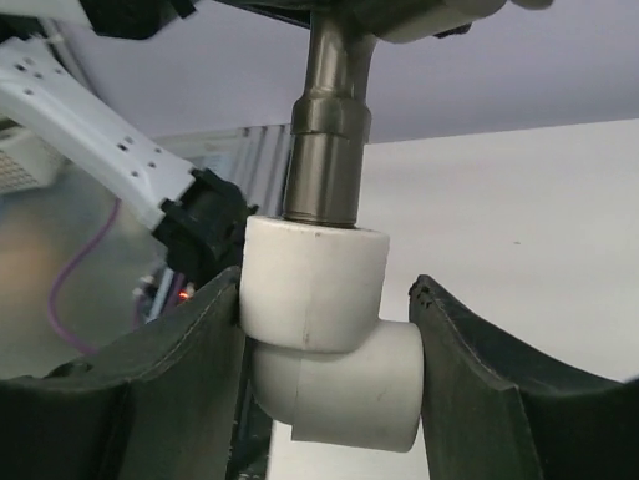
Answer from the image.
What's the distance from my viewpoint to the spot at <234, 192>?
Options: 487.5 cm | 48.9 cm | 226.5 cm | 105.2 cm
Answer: 48.9 cm
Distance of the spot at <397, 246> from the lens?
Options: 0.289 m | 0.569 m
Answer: 0.569 m
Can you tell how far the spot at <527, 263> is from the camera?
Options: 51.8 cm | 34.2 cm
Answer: 51.8 cm
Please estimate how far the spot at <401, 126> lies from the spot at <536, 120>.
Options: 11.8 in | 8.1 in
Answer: 8.1 in
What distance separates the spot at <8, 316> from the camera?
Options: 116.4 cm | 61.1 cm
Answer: 61.1 cm
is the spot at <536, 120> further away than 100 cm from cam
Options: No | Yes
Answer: No
